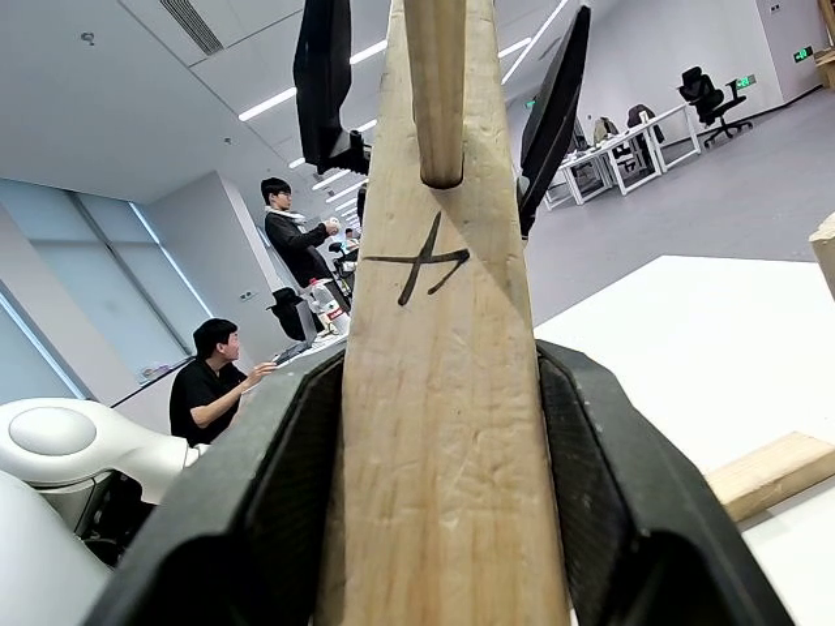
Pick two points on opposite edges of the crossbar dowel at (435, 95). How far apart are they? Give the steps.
Real size ≈ 1.0 cm
Endpoints: (412, 95), (463, 95)
Size in pixels = 463 - 412 = 51 px
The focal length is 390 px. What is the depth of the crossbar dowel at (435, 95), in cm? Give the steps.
Depth = focal length × real size / size in pixels = 390 × 1.0 / 51 = 7.6 cm
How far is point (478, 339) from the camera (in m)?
0.082
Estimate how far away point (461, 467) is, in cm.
7.2
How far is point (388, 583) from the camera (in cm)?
6.6
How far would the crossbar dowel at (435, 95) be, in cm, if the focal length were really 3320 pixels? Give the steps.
Depth = focal length × real size / size in pixels = 3320 × 1.0 / 51 = 65.1 cm
